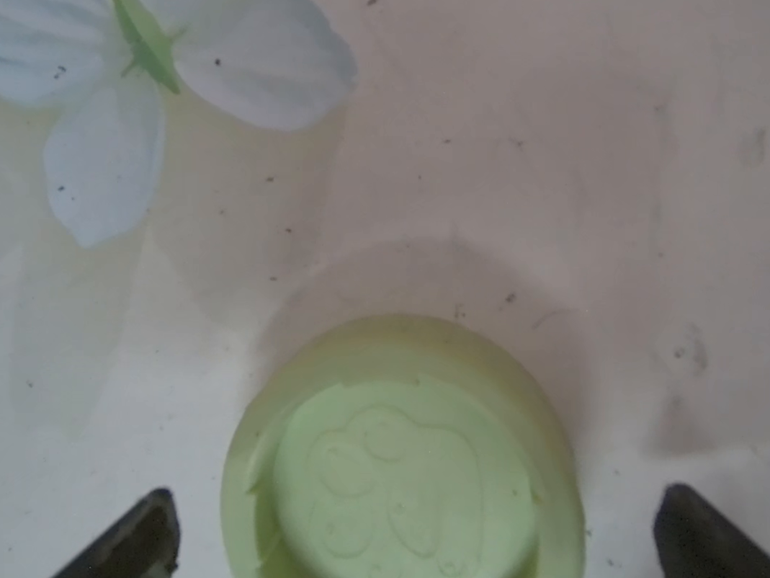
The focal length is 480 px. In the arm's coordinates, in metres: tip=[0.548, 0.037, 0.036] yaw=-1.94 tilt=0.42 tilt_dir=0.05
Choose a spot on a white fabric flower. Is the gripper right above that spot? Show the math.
White fabric flower: at (66, 51)
Where the gripper would land: (435, 452)
Gap right in the image: about -0.096 m
Gap up in the image: about 0.091 m
Image right, in the arm's axes = (cos(yaw), sin(yaw)) = (cos(-1.94), sin(-1.94)) = (-0.361, -0.933)
Image up, in the arm's axes = (-sin(yaw), cos(yaw)) = (0.933, -0.361)
Move = gap right * image right + gap up * image up = -0.096 * (-0.361, -0.933) + 0.091 * (0.933, -0.361) = (0.120, 0.057) m
Goal = tip + move = (0.548, 0.037) + (0.120, 0.057) = (0.668, 0.094) m
Distance to move = sqrt(0.120^2 + 0.057^2) = 0.133 m
Lined up (within 0.02 m)? 0.133 >= 0.02, so no
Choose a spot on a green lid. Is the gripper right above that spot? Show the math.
Green lid: at (403, 507)
Where the gripper would land: (435, 452)
Gap right in the image: about -0.008 m
Gap up in the image: about -0.014 m
Image right, in the arm's axes = (cos(yaw), sin(yaw)) = (cos(-1.94), sin(-1.94)) = (-0.361, -0.933)
Image up, in the arm's axes = (-sin(yaw), cos(yaw)) = (0.933, -0.361)
Move = gap right * image right + gap up * image up = -0.008 * (-0.361, -0.933) + (-0.014) * (0.933, -0.361) = (-0.010, 0.013) m
Goal = tip + move = (0.548, 0.037) + (-0.010, 0.013) = (0.538, 0.050) m
Distance to move = sqrt((-0.010)^2 + 0.013^2) = 0.016 m
Lined up (within 0.02 m)? 0.016 < 0.02, so yes
